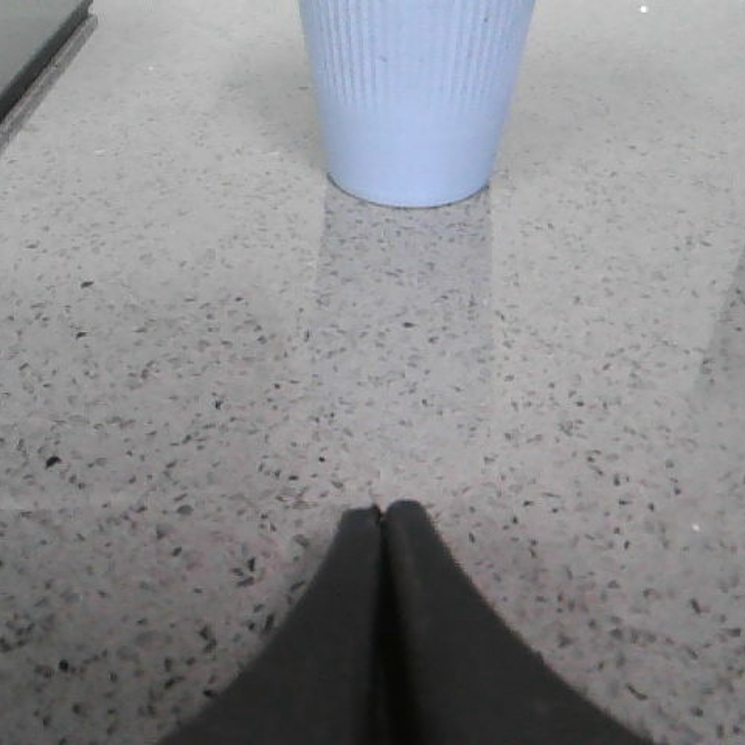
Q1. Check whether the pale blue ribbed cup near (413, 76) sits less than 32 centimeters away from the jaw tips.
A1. yes

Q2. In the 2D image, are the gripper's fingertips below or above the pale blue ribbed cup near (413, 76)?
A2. below

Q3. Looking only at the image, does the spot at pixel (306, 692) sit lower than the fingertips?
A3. yes

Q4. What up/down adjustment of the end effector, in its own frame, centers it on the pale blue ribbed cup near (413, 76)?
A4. up 6.9 centimeters

